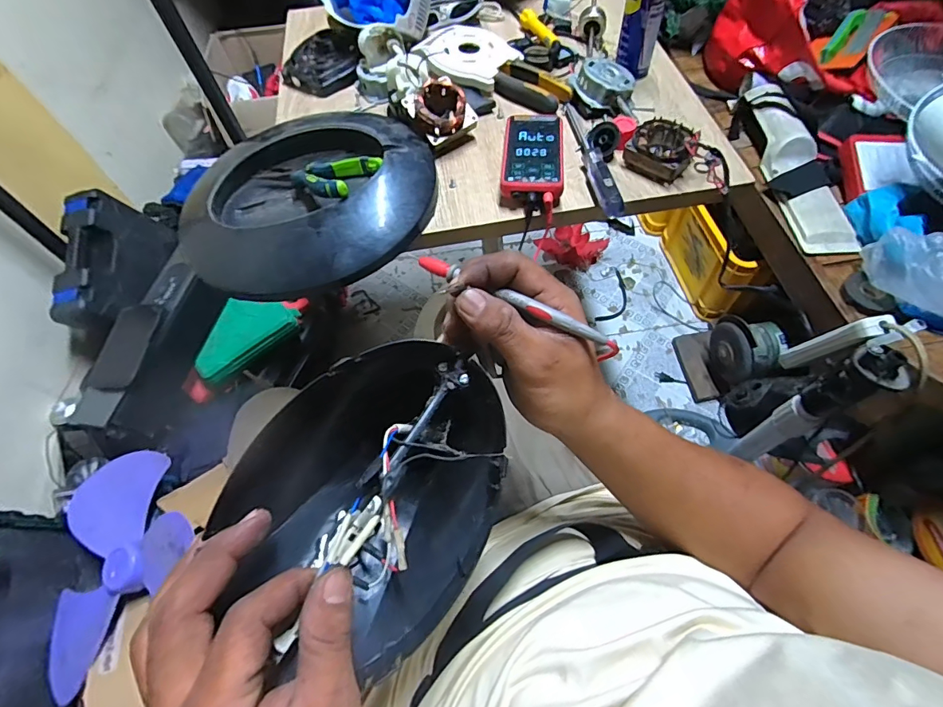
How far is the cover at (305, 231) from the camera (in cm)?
54.8
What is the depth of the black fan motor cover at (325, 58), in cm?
68.5
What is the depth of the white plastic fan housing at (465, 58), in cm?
68.3
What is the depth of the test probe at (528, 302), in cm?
29.3
